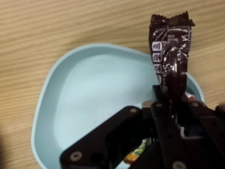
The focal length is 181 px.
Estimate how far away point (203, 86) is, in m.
0.237
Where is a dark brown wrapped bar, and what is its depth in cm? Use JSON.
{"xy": [172, 57], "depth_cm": 14.1}
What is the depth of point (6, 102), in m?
0.217
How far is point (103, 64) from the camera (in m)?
0.216
